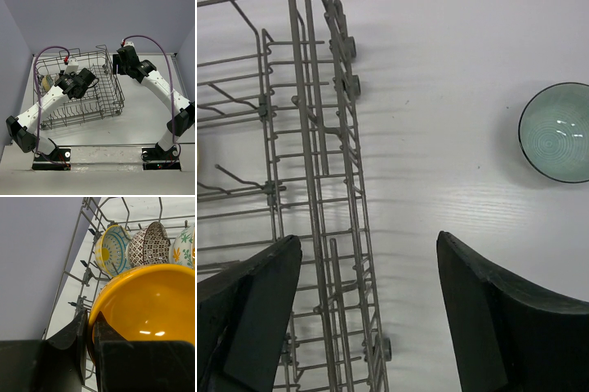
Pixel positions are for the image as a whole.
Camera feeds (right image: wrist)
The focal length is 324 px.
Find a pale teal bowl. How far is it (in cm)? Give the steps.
Position in the image: (572, 133)
Endpoints: (571, 82), (571, 182)
Span in the image = 182 - 82 = 100 px
Physical span ≈ 11.0 cm
Depth = focal length × physical span / span in the image = 324 × 11.0 / 100 = 35.6 cm
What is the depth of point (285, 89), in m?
0.417
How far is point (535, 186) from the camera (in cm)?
40.2
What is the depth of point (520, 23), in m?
0.416
